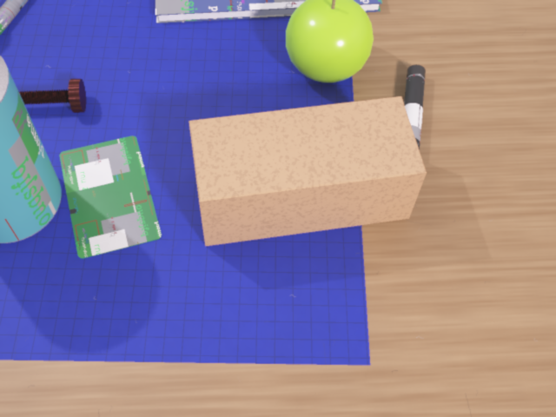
Operator: Depth to the surface at 177,228, please. No need to be exact. Tell me briefly.
Robot: Close to 45 centimetres.
Operator: Based on this photo, what's the distance between the bolt at 60,95 and the box at 305,169? No need to be exact. Tell me briefly.
Robot: Just about 20 centimetres.
Operator: The surface at 142,332 or the bolt at 60,95: which one is farther away from the camera? Answer in a sentence.
Robot: The bolt at 60,95 lies farther out.
